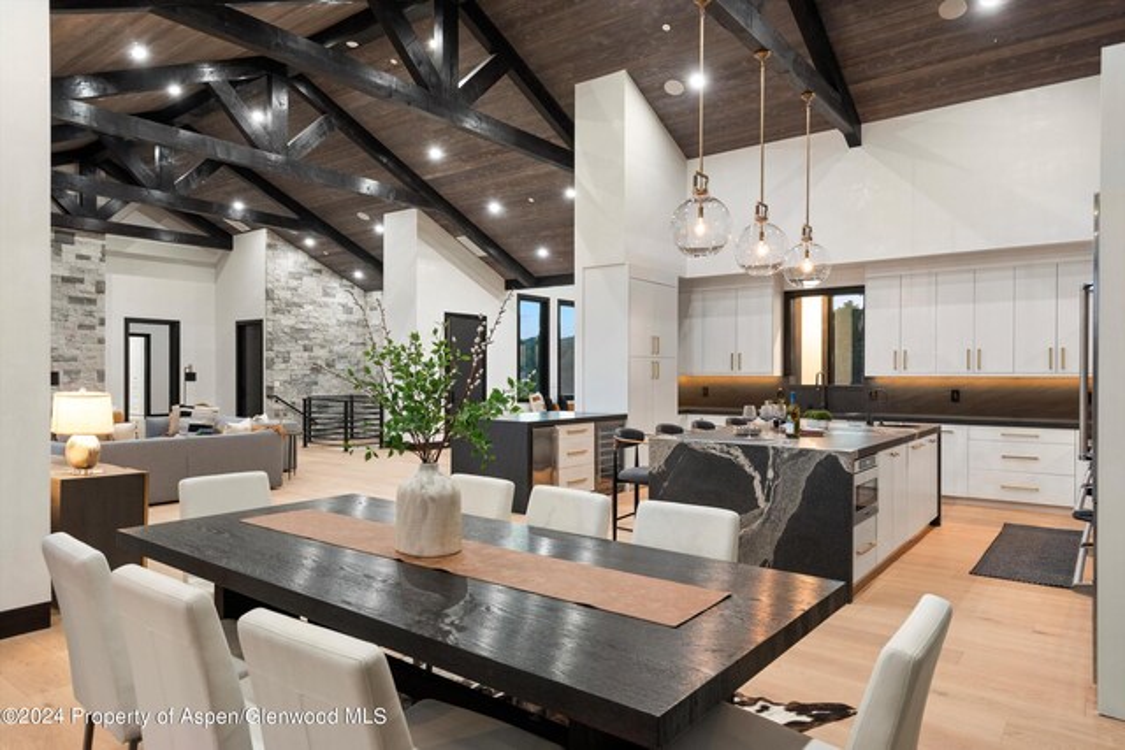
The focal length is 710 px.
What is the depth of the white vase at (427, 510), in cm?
206.4
